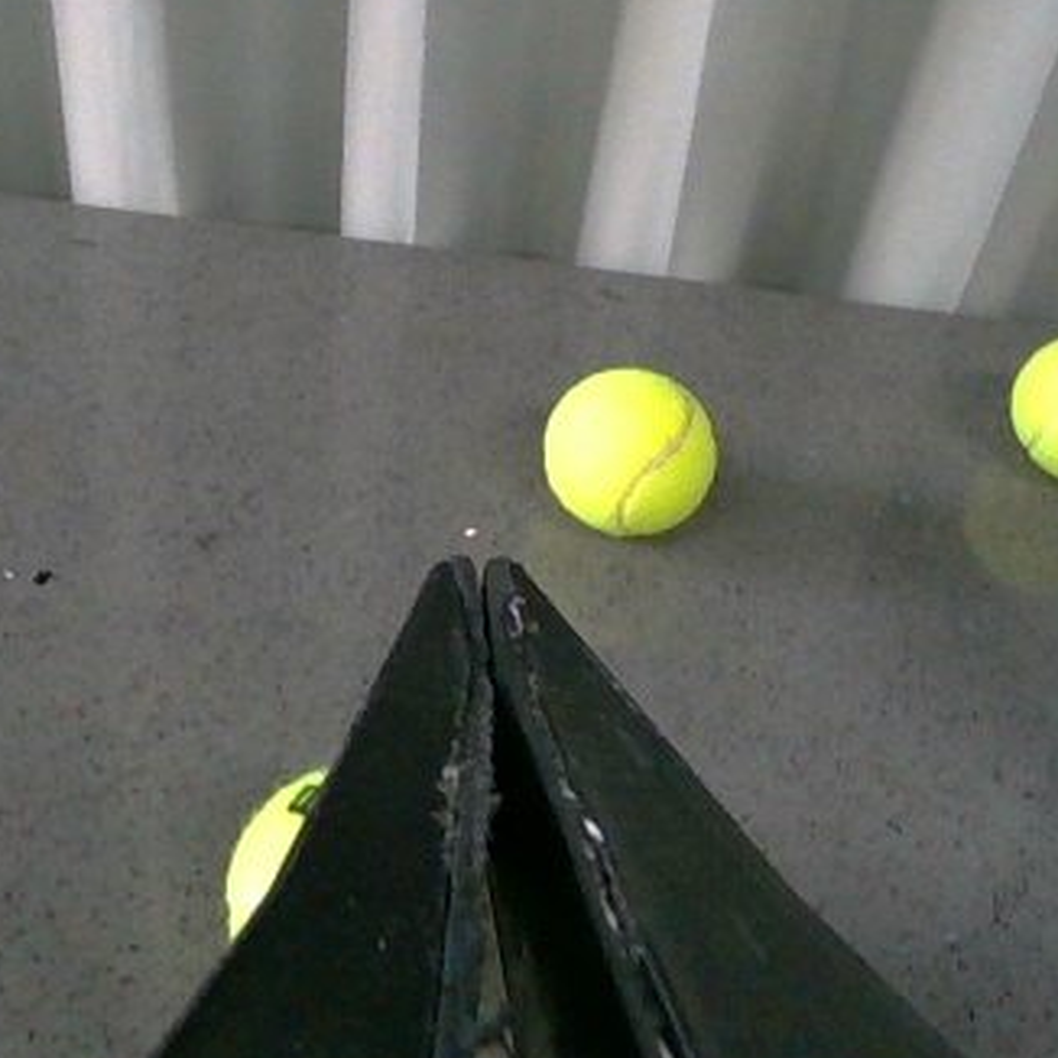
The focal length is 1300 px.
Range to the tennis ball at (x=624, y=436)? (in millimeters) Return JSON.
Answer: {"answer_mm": 494}
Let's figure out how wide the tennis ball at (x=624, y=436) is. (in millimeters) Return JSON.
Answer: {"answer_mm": 66}
